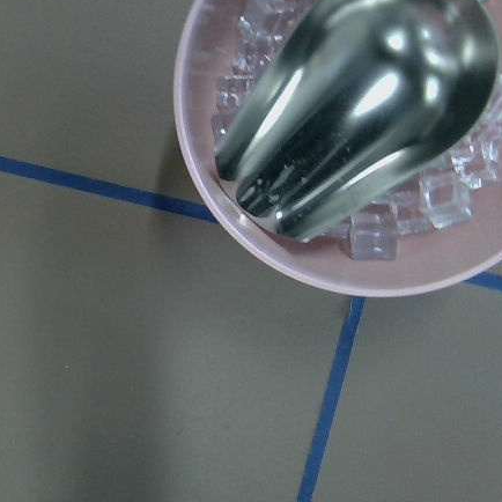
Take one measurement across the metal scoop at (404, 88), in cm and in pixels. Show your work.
True size ≈ 9.5 cm
Opposite edges: (311, 10), (462, 136)
Size in the image = √((462 − 311)² + (136 − 10)²) = 197 px
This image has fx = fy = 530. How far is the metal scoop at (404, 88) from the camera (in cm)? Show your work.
Depth = focal length × true size ÷ size in the image = 530 × 9.5 ÷ 197 = 25.6 cm
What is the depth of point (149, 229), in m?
0.359
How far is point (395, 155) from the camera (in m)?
0.269
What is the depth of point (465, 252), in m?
0.277
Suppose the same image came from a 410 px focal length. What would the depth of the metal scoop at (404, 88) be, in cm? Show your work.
Depth = focal length × true size ÷ size in the image = 410 × 9.5 ÷ 197 = 19.8 cm
